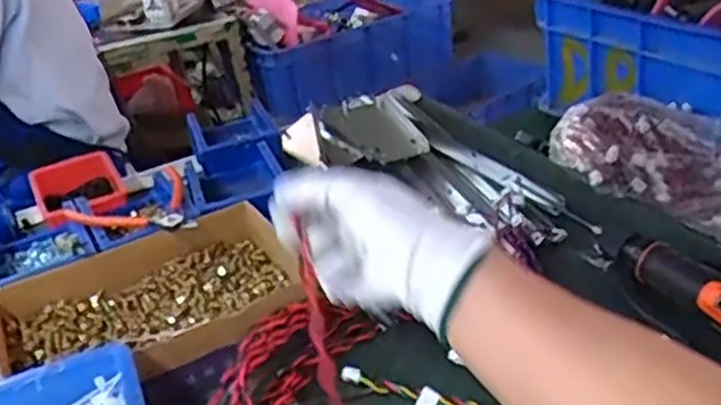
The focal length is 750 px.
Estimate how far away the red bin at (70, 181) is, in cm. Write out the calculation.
Edge pixels: (35, 202), (120, 174)
Real size ≈ 11.0 cm
Size in pixels = √((120 − 35)² + (202 − 174)²) = 89 px
Depth = focal length × real size ÷ size in pixels = 750 × 11.0 ÷ 89 = 92.7 cm
